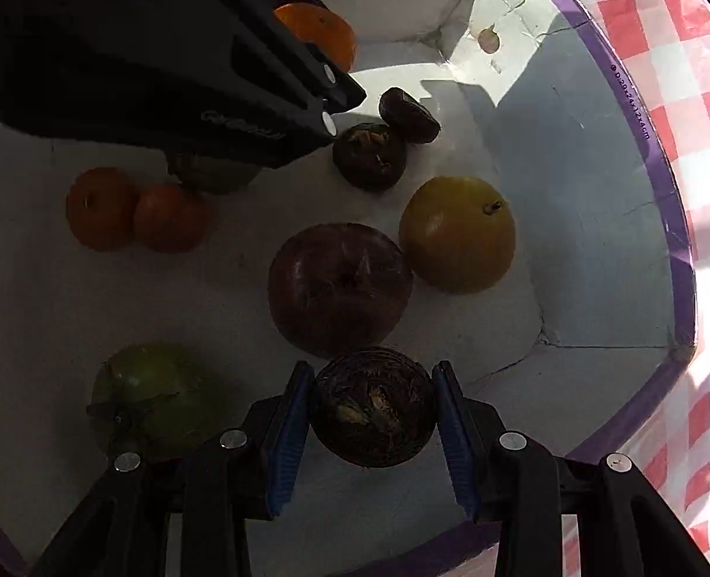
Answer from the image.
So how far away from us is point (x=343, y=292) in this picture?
The depth is 14.4 cm.
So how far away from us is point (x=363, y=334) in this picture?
The depth is 14.5 cm.
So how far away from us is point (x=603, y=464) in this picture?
The depth is 6.1 cm.
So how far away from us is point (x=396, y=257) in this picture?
The depth is 15.7 cm.
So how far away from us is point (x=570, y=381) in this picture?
The depth is 15.5 cm.
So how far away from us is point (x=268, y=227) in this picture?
The depth is 19.3 cm.
